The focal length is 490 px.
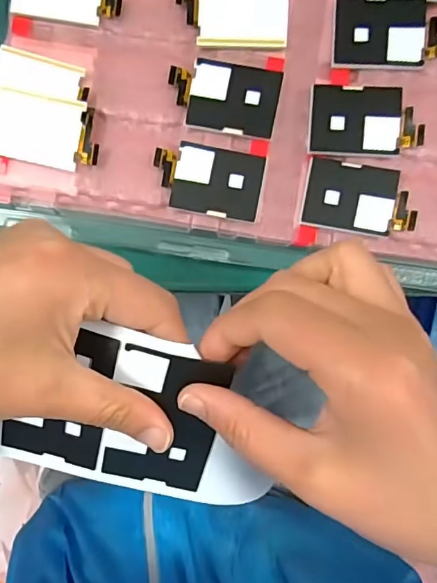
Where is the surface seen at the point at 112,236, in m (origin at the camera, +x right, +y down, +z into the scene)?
(-0.060, -0.029, 0.277)

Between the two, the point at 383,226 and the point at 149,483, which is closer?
the point at 149,483

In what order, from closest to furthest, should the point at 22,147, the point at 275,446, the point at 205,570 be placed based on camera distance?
1. the point at 275,446
2. the point at 22,147
3. the point at 205,570

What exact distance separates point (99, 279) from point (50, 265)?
17 millimetres

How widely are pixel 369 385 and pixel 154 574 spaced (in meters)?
0.266

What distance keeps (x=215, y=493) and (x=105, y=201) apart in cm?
16.3

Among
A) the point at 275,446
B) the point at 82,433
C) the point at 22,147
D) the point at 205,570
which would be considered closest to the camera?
the point at 275,446

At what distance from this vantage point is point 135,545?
1.164 ft

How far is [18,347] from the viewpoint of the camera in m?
0.161

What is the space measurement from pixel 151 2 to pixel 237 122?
0.263ft

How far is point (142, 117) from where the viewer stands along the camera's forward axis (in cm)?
27.9

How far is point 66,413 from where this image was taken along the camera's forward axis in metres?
0.174

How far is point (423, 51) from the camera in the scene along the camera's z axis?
0.284m

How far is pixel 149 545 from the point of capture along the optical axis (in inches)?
13.76

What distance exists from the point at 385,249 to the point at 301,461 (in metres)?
0.146

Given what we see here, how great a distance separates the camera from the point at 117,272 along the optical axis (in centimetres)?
17.8

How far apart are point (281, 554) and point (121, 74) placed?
0.328m

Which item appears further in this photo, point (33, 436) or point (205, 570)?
point (205, 570)

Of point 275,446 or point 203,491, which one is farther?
point 203,491

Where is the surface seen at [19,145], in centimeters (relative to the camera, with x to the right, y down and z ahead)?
(-10.7, -7.6, 26.7)

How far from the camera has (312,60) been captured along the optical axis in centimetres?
28.9

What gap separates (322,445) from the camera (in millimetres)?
171

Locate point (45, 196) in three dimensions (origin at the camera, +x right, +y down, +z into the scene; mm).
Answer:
(-95, -51, 271)
